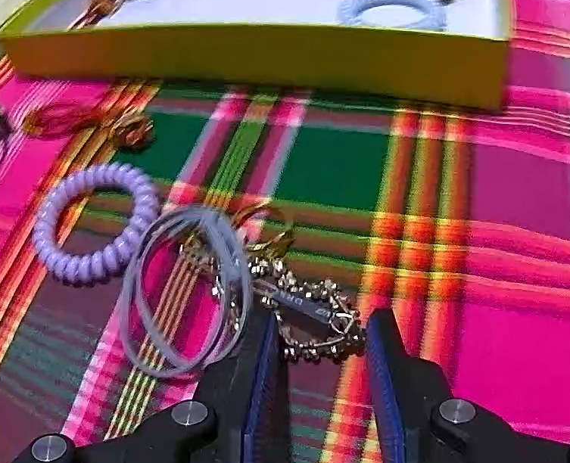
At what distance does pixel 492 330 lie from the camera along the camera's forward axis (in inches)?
4.74

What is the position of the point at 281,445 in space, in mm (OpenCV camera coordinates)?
(-1, 56, 113)

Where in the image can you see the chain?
(314, 305)

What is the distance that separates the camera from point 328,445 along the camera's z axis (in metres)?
0.11

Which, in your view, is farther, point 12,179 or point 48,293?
point 12,179

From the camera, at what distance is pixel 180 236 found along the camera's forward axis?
0.515ft

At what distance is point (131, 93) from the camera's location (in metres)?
0.21

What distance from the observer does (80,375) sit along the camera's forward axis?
13.2 cm

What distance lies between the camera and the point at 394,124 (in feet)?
0.56

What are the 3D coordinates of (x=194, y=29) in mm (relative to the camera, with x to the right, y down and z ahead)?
(-39, -84, 180)

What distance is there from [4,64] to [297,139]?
0.23 m

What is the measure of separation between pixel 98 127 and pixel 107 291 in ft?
0.29

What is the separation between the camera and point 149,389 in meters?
0.13

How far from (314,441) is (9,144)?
20.5 centimetres

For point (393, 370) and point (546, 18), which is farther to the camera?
point (546, 18)

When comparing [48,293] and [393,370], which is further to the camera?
[48,293]

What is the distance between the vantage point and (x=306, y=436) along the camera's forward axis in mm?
113

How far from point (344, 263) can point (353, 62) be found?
3.20 inches
